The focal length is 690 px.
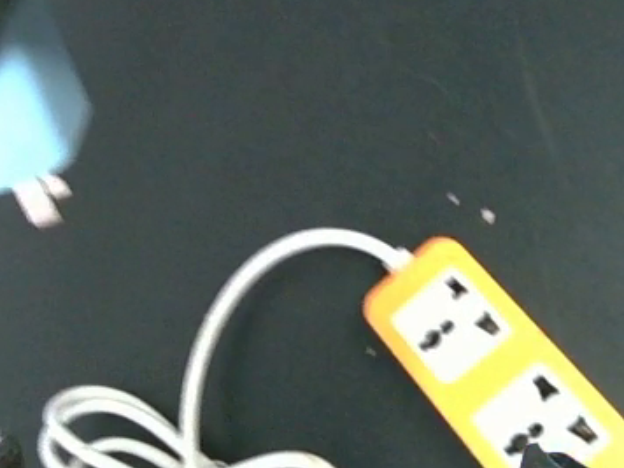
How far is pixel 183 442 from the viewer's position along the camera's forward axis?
0.316 m

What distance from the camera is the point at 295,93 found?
364 mm

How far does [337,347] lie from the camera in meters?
0.321

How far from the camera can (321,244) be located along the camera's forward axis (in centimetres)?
32.5

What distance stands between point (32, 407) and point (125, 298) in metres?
0.088

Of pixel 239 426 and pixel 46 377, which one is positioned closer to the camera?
pixel 239 426

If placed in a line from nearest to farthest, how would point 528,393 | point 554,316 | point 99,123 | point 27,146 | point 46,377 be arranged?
point 27,146
point 528,393
point 554,316
point 46,377
point 99,123

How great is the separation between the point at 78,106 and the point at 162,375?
0.817 feet

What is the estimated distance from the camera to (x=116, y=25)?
1.420 feet

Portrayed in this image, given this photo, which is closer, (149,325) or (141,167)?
(149,325)

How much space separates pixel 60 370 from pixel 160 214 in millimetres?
108

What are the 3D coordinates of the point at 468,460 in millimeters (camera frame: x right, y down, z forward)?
(64, 94, 286)

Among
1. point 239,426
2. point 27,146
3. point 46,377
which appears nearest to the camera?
point 27,146

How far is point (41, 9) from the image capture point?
0.390 feet

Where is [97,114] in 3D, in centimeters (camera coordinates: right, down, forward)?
(-13.4, -7.4, 42.2)

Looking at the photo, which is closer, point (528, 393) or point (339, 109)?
point (528, 393)

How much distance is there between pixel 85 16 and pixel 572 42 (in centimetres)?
30.4

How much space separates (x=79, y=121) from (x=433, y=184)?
0.214 metres

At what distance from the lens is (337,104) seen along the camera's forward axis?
1.156 feet

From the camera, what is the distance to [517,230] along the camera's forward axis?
30.1 cm

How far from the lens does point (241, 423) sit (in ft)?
1.089

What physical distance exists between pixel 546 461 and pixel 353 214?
9.62 inches

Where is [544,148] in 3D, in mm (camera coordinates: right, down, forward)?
(100, -37, 305)
